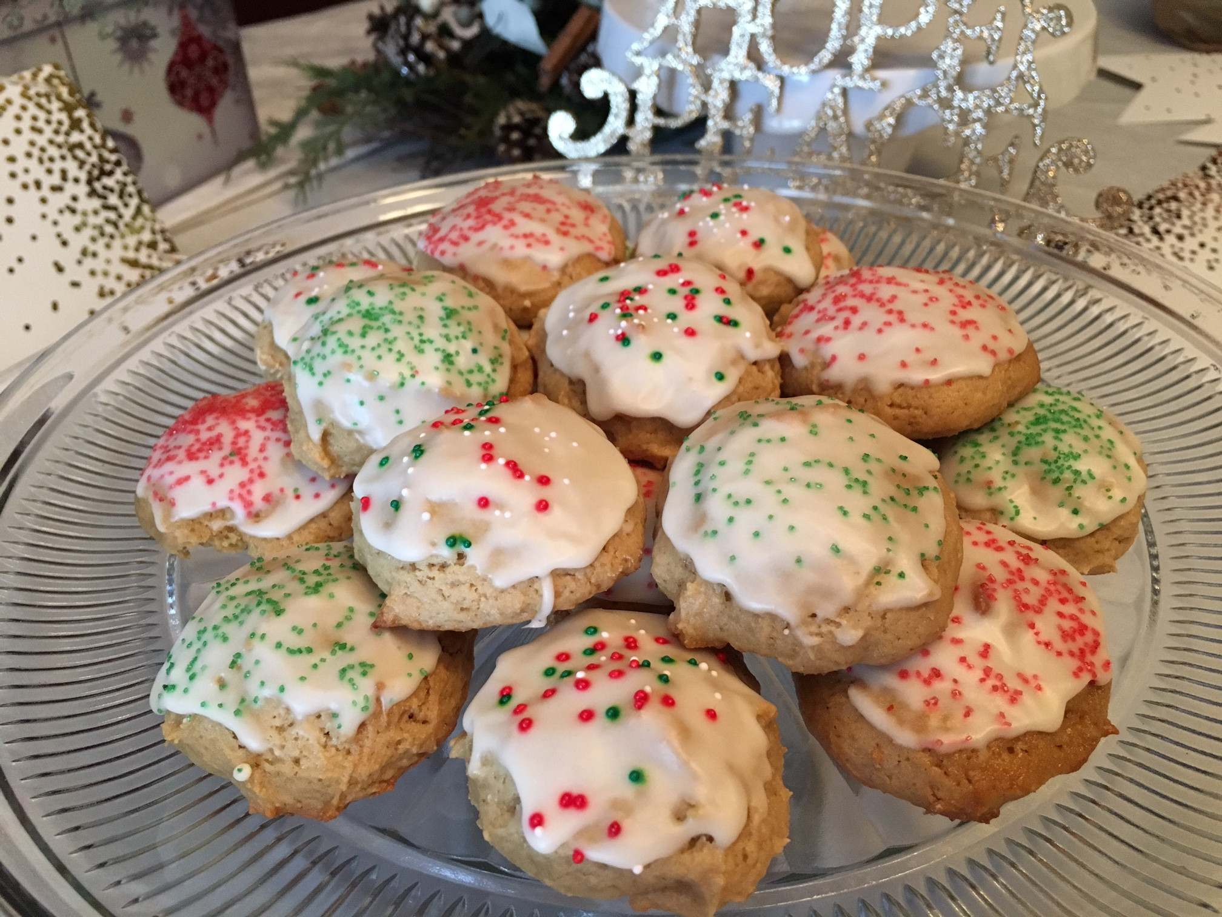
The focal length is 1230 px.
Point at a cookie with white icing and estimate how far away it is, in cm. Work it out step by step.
Location: (308, 686)
Edges: (157, 676), (465, 698)
Span in the image = sqrt((465 - 157)^2 + (698 - 676)^2) = 309 px
Real span ≈ 6.0 cm
Distance = focal length * real span / span in the image = 1230 * 6.0 / 309 = 23.9 cm
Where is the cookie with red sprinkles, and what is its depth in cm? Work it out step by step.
Location: (979, 689)
Edges: (859, 779), (1096, 598)
Span in the image = sqrt((1096 - 859)^2 + (779 - 598)^2) = 298 px
Real span ≈ 5.8 cm
Distance = focal length * real span / span in the image = 1230 * 5.8 / 298 = 23.9 cm
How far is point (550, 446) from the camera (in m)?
0.249
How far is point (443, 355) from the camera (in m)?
0.274
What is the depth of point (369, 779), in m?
0.239
